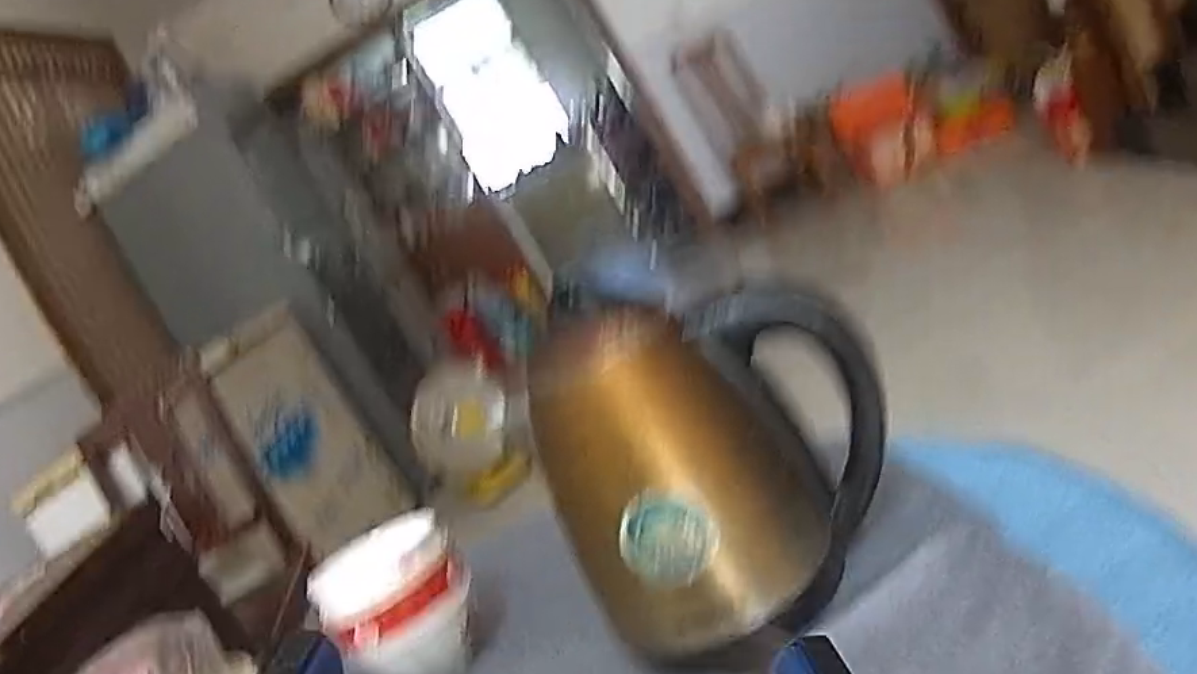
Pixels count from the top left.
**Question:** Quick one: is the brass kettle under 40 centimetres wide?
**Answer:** yep

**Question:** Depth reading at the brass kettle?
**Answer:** roughly 43.6 centimetres

